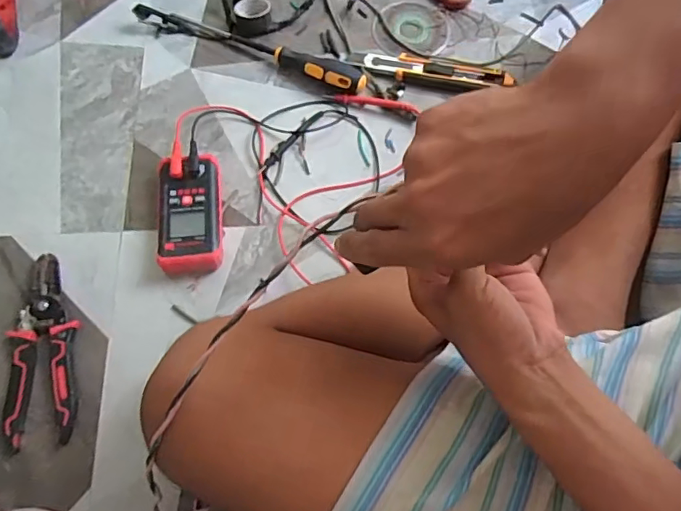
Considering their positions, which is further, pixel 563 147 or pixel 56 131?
pixel 56 131

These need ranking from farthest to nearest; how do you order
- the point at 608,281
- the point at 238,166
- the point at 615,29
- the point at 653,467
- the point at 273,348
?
the point at 238,166, the point at 608,281, the point at 273,348, the point at 653,467, the point at 615,29

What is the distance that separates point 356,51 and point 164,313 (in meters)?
0.372

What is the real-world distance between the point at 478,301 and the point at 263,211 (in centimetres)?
29.7

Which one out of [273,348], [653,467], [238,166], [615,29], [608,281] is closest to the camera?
[615,29]

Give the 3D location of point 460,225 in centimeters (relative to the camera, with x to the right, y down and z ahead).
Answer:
(5.3, -1.3, 22.9)

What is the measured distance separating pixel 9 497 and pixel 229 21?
546mm

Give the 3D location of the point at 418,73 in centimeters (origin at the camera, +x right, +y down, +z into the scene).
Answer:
(8.9, -20.8, 59.6)

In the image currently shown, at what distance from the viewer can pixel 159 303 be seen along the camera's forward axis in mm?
498

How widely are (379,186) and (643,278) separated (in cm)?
26.0

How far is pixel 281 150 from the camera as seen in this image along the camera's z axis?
56.3 centimetres

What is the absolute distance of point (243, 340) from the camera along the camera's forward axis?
1.159ft

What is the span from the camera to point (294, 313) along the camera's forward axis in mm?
389

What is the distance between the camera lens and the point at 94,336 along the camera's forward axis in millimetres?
482

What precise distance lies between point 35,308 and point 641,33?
50.7 cm

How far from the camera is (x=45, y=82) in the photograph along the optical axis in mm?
594

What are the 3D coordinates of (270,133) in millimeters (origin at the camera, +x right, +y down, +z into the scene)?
(-76, -133, 569)

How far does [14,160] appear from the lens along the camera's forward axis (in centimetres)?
55.8

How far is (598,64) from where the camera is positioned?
0.211 meters

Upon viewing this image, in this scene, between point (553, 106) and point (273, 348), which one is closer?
point (553, 106)

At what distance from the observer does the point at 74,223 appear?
1.722ft

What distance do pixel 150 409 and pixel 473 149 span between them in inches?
10.47
